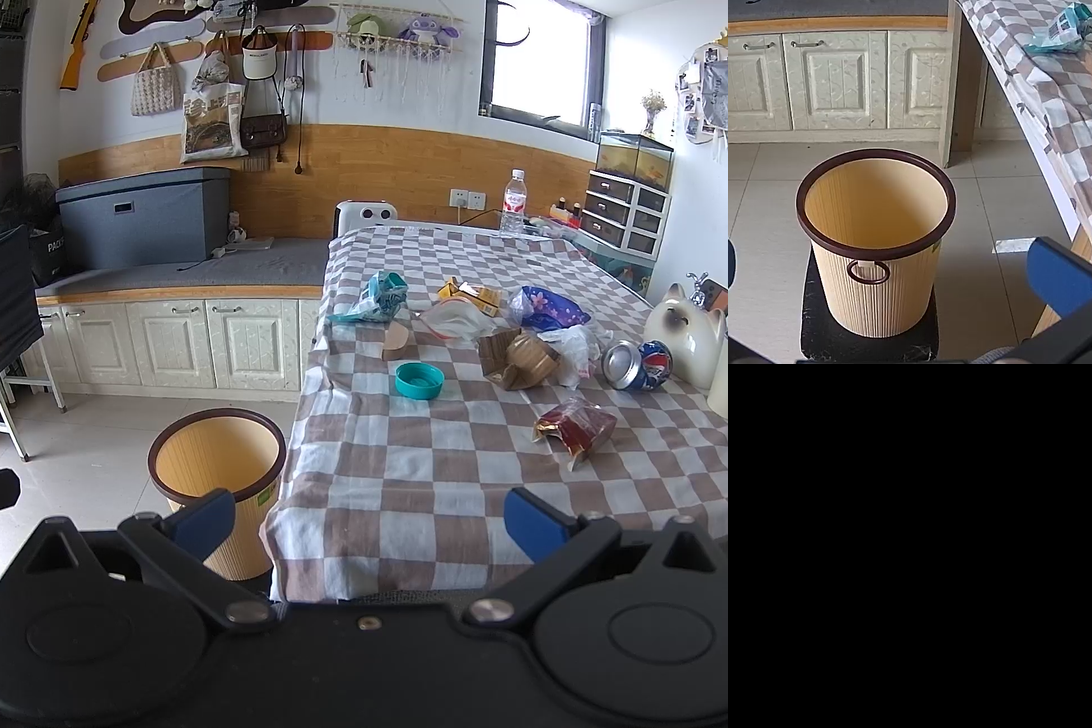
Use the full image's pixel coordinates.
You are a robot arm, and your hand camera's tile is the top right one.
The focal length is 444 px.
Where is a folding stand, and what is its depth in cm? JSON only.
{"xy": [869, 345], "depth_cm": 73.1}
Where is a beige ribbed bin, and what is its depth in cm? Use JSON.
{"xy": [877, 255], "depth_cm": 58.1}
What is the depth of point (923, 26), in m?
1.372
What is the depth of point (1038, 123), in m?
0.474
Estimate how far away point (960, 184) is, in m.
1.466
